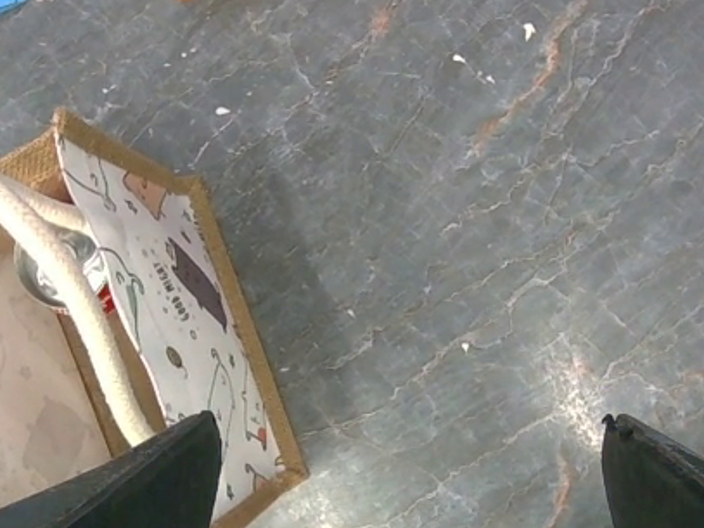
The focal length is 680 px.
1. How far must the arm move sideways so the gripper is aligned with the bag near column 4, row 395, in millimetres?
Around 239 millimetres to the left.
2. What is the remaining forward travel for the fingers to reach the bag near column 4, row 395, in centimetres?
The bag near column 4, row 395: 15.3 centimetres.
